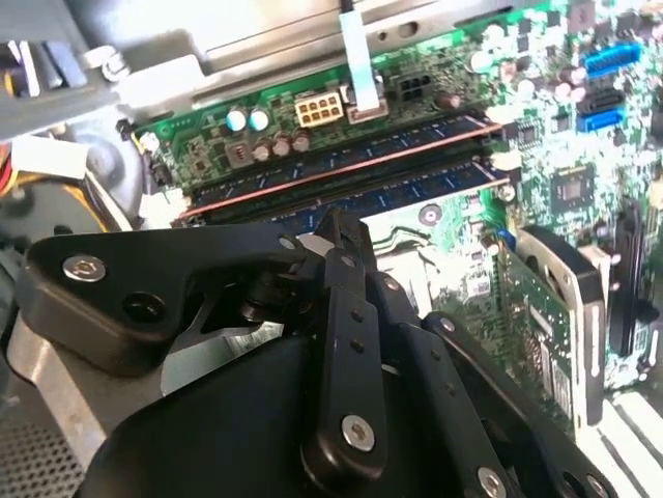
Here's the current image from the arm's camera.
Along the viewing direction, how far away is point column 264, row 395?
approx. 69 mm
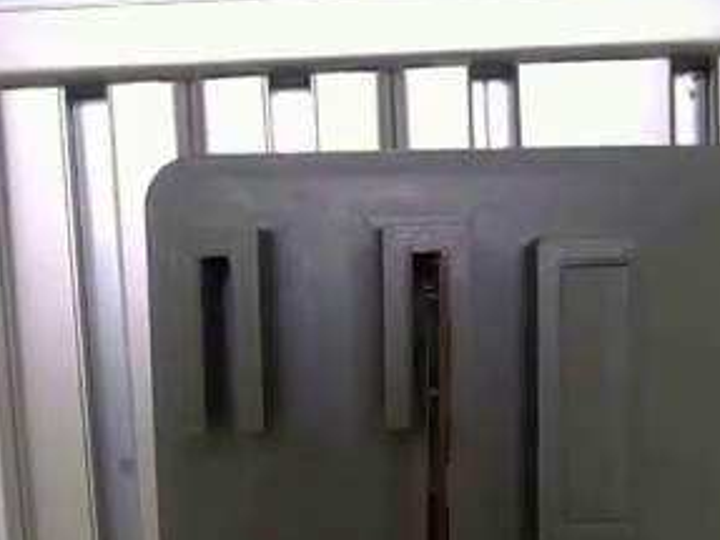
Along the viewing direction, how far away is point column 462, row 31?
approx. 198 mm
